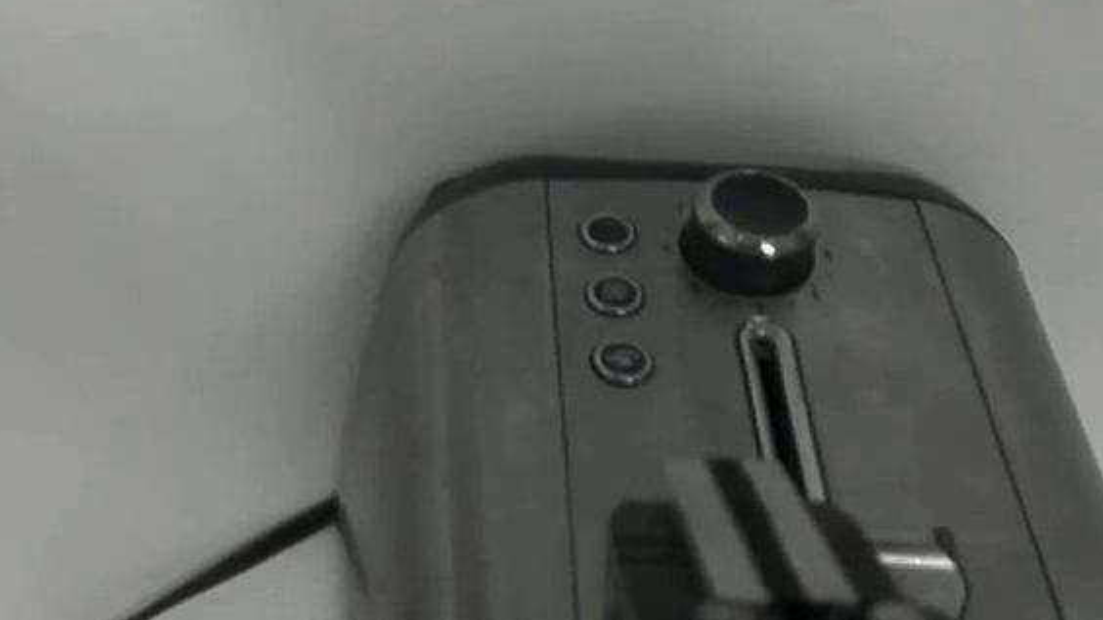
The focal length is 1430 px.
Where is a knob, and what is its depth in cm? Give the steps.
Pixel: (744, 239)
Endpoints: (683, 232), (814, 232)
Size in the image = 814 - 683 = 131 px
True size ≈ 2.6 cm
Depth = focal length * true size / size in the image = 1430 * 2.6 / 131 = 28.4 cm
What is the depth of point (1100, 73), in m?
0.32
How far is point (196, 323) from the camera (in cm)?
37.3
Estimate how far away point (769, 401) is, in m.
0.27
